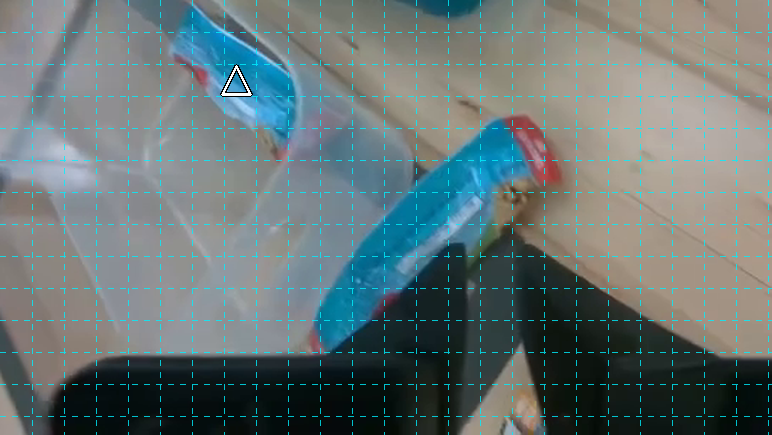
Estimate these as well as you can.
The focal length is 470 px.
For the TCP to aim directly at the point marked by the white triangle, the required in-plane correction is 115 millimetres to the left and 23 millimetres up.
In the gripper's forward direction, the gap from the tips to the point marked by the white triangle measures 132 millimetres.
